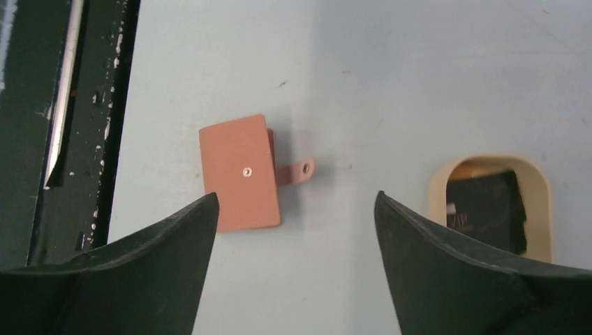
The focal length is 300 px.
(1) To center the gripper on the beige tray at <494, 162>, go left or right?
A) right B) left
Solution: A
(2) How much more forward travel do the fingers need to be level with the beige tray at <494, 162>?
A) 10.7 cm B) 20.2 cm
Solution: A
